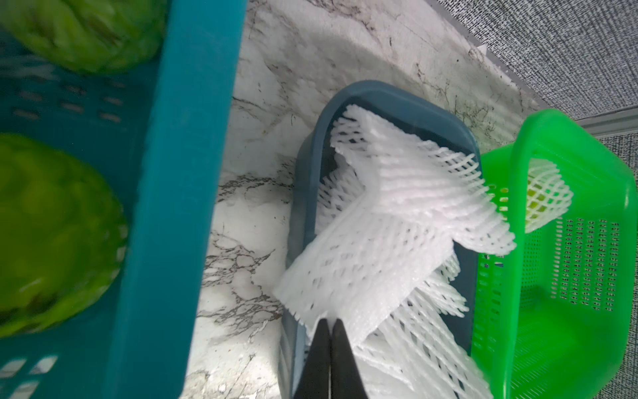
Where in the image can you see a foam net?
[366,262]

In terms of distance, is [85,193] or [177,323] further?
[85,193]

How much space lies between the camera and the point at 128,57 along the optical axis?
99 mm

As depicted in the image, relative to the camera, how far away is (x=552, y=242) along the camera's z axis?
1.290 feet

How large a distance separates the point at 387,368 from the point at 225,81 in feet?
0.55

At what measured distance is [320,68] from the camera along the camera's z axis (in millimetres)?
190

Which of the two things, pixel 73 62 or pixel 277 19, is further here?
pixel 277 19

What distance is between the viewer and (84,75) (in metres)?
0.12

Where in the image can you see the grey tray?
[303,194]

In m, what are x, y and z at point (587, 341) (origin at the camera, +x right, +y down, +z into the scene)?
(0.382, 0.189, 0.324)

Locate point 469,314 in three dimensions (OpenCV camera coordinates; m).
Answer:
(0.118, 0.085, 0.184)

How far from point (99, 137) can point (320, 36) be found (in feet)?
0.56

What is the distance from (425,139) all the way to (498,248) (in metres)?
0.09

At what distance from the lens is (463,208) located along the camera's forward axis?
0.451 feet

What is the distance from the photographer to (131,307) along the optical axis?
0.05 meters

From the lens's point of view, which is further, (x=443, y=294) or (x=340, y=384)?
(x=443, y=294)

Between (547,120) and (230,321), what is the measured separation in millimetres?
288

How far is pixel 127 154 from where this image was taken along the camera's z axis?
0.13 metres

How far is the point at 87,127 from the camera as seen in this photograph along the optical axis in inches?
4.71
